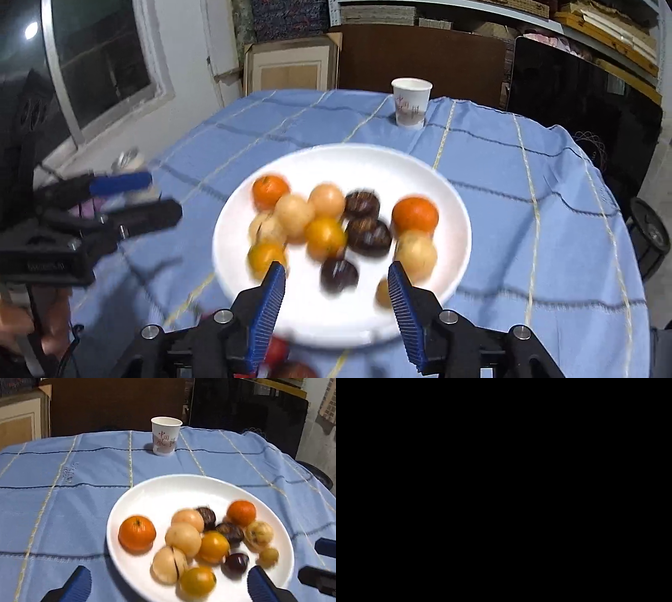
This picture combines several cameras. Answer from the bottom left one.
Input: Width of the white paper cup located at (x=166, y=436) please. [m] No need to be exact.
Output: 0.06 meters
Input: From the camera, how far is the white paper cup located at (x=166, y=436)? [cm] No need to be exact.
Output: 46 centimeters
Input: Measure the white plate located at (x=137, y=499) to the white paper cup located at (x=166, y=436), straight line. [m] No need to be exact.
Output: 0.22 meters
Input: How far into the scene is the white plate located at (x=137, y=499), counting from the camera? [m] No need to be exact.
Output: 0.32 meters
